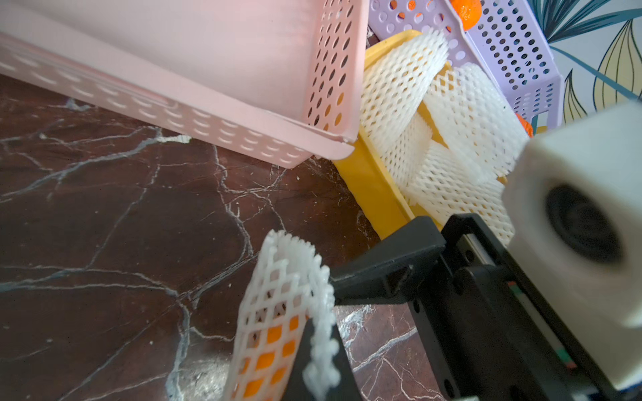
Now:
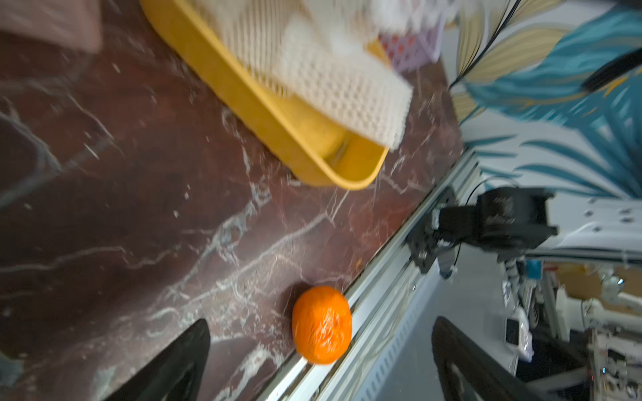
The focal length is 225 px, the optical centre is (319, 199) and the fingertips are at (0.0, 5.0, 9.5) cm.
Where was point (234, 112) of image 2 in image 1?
[365, 215]
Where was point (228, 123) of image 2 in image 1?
[360, 222]
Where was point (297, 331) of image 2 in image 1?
out of view
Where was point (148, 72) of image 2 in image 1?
[315, 181]
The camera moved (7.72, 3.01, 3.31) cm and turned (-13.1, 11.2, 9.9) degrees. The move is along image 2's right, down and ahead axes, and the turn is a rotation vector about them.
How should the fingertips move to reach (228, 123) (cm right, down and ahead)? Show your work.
Match in image 1: (360, 222)
Lens distortion: small
With the camera's turn undone = (360, 222) rotated by (13.1, -11.2, -9.9) degrees = (315, 167)
Parallax in x = 315 - 228 = 87 px
Pixels from centre = 315 - 319 = -4 px
Depth = (focal length × move right - pixels from centre × move ahead) / parallax = (225 × 7.72 - (-4) × 3.31) / 87 = (1737 - (-13.24)) / 87 = 1750.24 / 87 = 20.1 cm
Right of the camera ≈ -8.2 cm
Down from the camera ≈ -6.4 cm
Offset = (right, down, depth) - fingertips = (-8.2, -6.4, 20.1) - (0.0, 5.0, 9.5) = (-8.2, -11.4, 10.6) cm
Between the fingers? no
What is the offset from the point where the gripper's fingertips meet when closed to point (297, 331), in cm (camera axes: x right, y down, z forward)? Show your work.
Match in image 1: out of view, so can't triangulate
Depth ≈ 19.8 cm
Right of the camera ≈ -2.0 cm
Down from the camera ≈ 10.9 cm
Offset = (right, down, depth) - fingertips = (-2.0, 10.9, 19.8) - (0.0, 5.0, 9.5) = (-2.0, 5.9, 10.3) cm
Between the fingers? no
